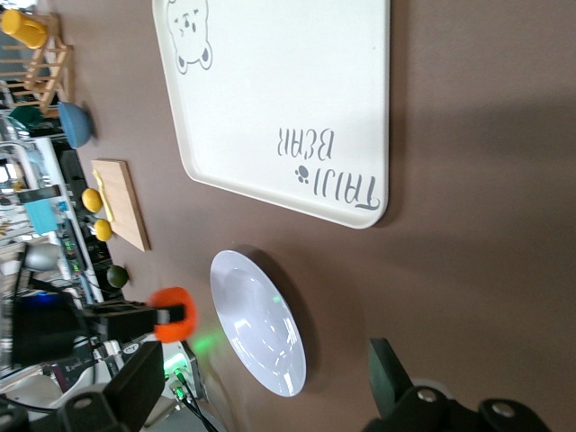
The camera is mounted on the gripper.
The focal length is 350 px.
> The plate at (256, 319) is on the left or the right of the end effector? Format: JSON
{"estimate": "left"}
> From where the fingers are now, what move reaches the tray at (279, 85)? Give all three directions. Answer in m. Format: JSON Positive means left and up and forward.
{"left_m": -0.002, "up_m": 0.170, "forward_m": 0.205}
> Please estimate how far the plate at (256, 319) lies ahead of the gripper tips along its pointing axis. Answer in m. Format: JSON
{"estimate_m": 0.353}
